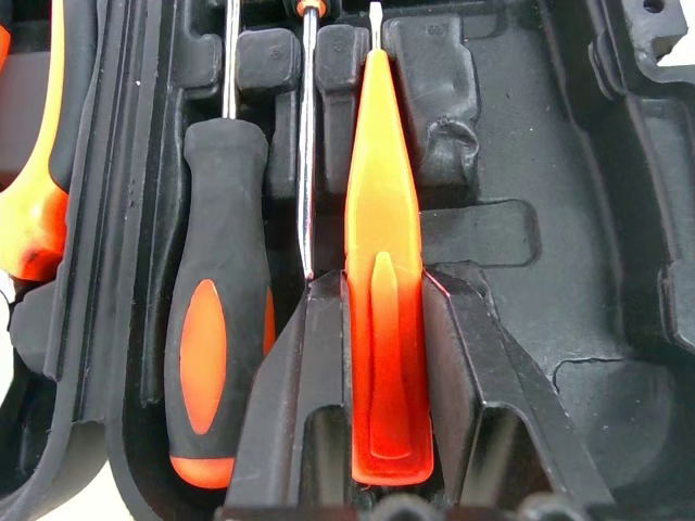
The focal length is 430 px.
Answer this for the image: the point at [444, 444] closer to the camera than the point at [658, 198]? (yes/no)
Answer:
Yes
depth check: the point at [571, 251] beyond the point at [98, 389]? (yes/no)
Answer:
Yes
How far is the point at [15, 314] from where the picture was taken in inches?
Answer:
Approximately 4.3 inches.
In this picture, how far from the camera is the point at [111, 123] in inches?
Answer:
Estimated at 4.5 inches.
Depth reading at the point at [647, 394] in inches?
Answer:
That's 4.1 inches.
How far does the point at [98, 389] sit from the point at [647, 394] in inches?
Answer:
Close to 5.2 inches.
